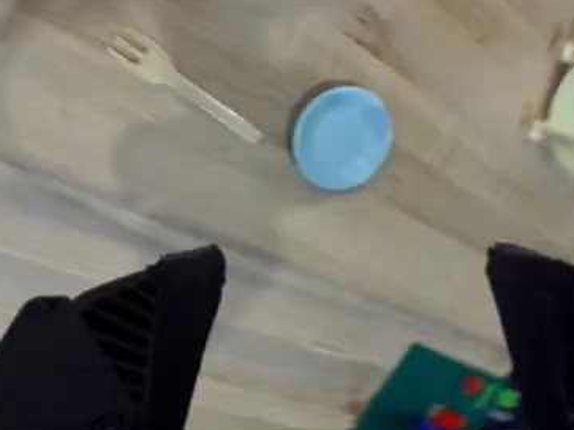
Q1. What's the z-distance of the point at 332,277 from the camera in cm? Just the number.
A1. 48.7

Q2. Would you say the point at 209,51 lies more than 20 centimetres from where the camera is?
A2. Yes

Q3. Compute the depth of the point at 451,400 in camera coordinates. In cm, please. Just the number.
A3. 58.9

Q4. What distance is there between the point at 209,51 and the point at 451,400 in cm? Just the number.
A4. 42.6

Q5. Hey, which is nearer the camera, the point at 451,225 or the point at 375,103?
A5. point at 375,103

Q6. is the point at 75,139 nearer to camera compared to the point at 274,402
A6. Yes

